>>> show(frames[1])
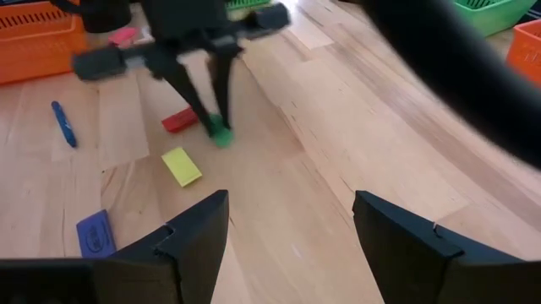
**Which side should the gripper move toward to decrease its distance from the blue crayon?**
left

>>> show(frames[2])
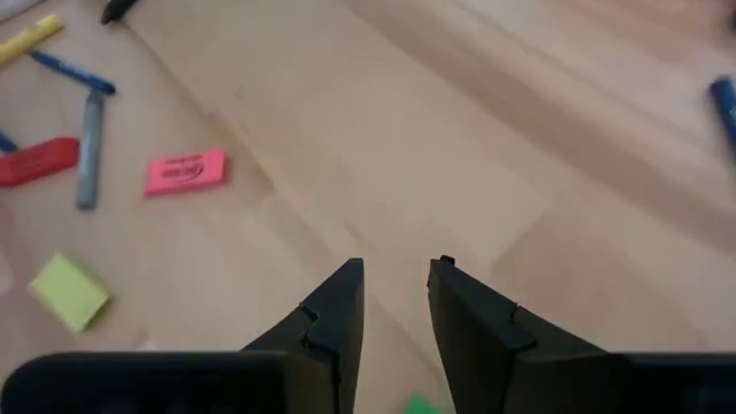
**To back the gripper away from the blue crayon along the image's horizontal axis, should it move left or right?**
right

